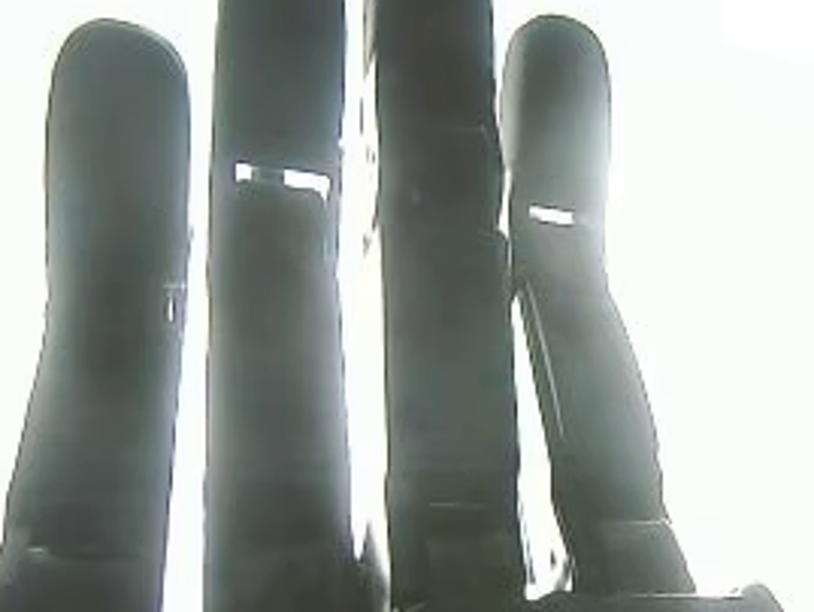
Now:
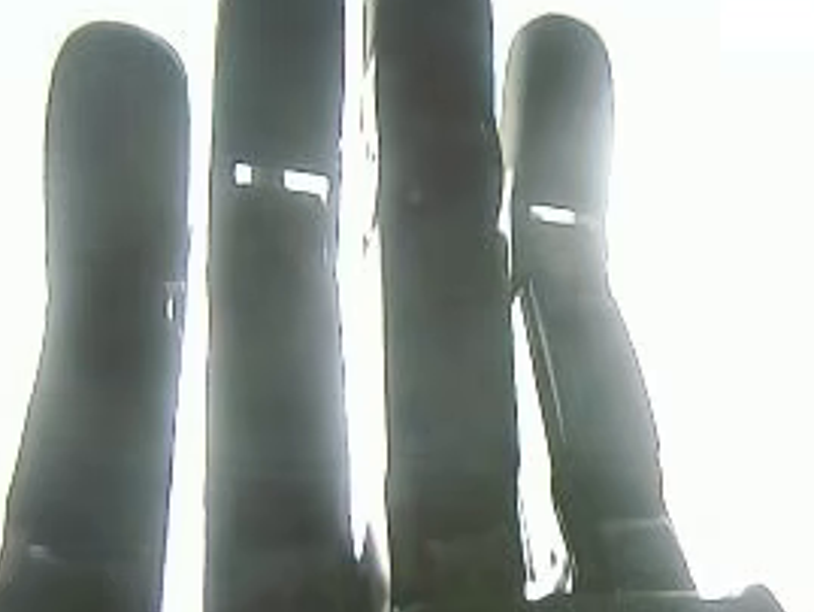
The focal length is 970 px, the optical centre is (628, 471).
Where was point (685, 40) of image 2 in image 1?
[684, 57]
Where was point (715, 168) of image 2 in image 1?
[718, 185]
